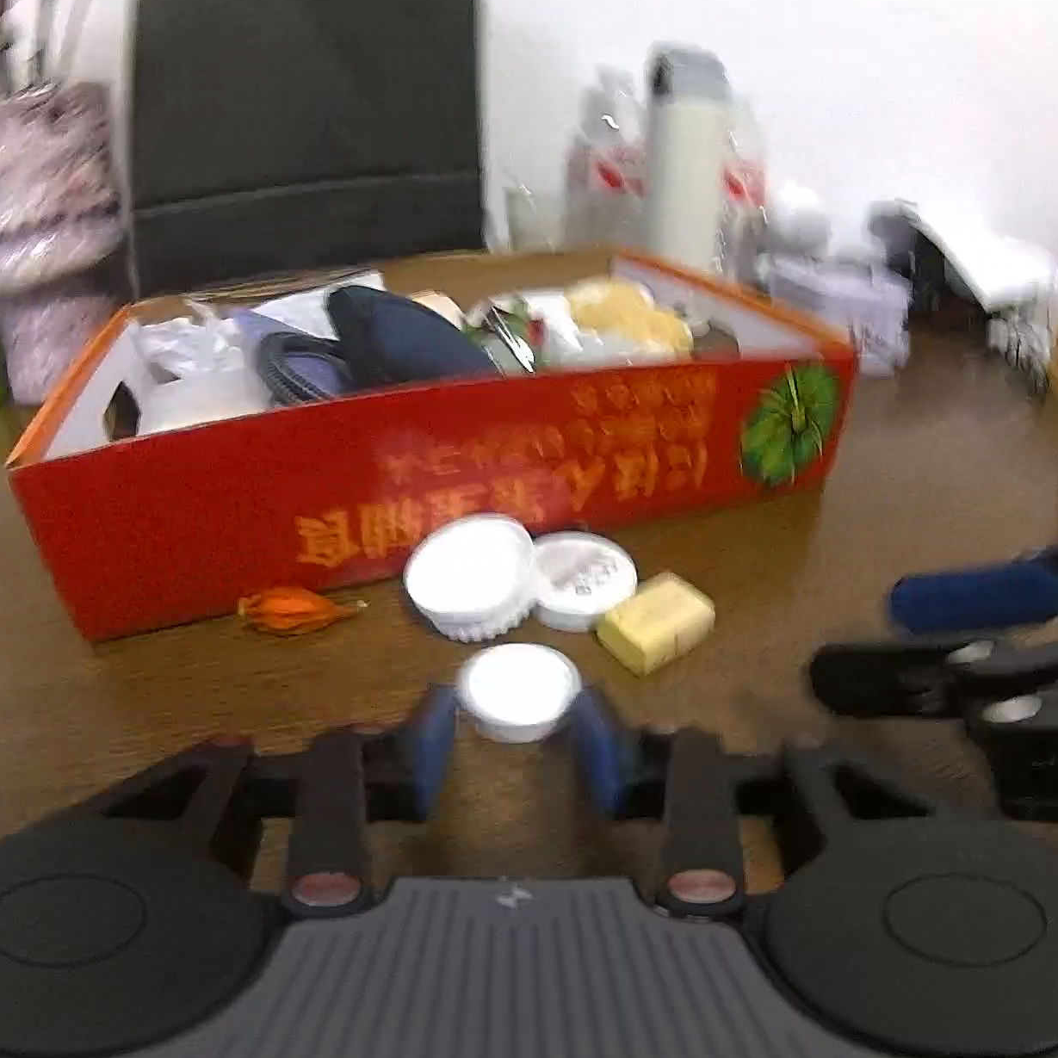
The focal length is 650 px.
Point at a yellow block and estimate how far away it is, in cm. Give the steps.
Position in the image: (655, 622)
Opposite edges: (633, 594), (683, 655)
Size in the image = sqrt((683 - 633)^2 + (655 - 594)^2) = 79 px
True size ≈ 2.4 cm
Depth = focal length * true size / size in the image = 650 * 2.4 / 79 = 19.7 cm
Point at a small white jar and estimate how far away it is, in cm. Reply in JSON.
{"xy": [517, 689], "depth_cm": 16.8}
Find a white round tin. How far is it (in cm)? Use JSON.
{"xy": [583, 576], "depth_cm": 20.8}
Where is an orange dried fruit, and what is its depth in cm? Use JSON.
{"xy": [293, 610], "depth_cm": 19.0}
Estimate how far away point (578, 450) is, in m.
0.215
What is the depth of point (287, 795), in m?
0.090
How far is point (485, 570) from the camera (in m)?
0.193
